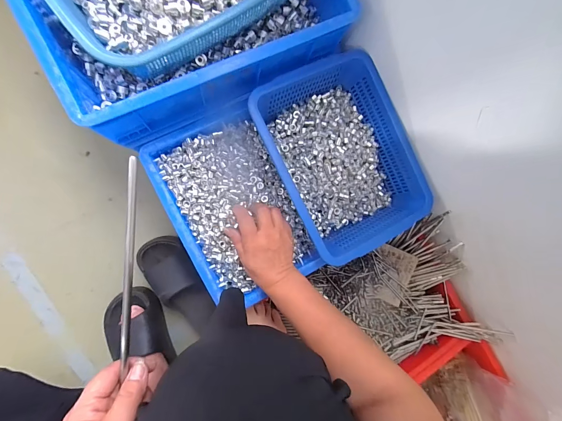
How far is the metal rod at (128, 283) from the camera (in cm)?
27.2
